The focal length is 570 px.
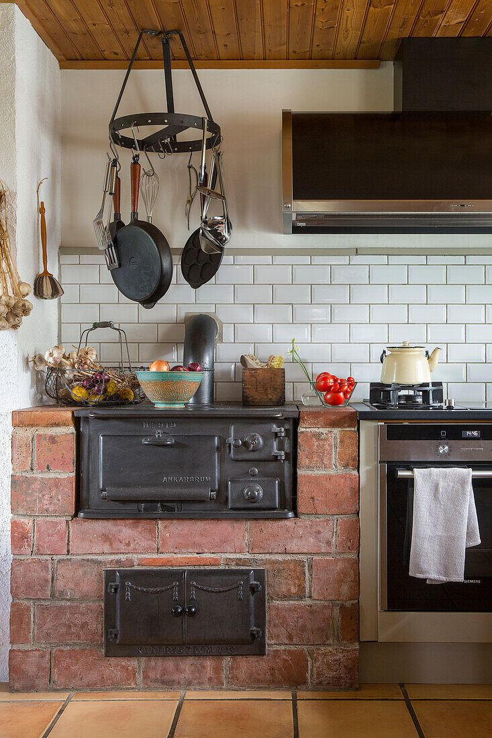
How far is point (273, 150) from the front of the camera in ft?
8.89

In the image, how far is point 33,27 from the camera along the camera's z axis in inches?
93.8

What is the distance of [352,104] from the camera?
268cm

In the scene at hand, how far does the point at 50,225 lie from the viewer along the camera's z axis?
257 centimetres

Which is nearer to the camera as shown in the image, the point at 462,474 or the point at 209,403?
the point at 462,474

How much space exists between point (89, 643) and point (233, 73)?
8.32 ft

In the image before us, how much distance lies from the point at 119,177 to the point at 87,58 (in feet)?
2.04

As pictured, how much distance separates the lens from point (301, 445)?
6.96ft

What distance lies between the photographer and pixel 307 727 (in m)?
1.88

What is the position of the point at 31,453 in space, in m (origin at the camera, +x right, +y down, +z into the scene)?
(-0.79, 0.31, 2.12)

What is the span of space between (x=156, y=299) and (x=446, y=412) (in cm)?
134

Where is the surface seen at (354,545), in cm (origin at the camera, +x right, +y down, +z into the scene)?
(40, 65, 211)

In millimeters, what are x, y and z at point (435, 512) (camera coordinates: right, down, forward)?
(675, 513, 2033)

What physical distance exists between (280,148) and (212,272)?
2.25 feet

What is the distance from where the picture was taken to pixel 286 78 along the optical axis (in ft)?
8.84

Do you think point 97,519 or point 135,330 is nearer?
point 97,519

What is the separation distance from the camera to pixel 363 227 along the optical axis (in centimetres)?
258

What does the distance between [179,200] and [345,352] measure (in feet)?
3.50

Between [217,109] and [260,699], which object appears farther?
[217,109]

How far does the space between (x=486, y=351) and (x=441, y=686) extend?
1441 mm

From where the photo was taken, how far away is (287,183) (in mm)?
2291
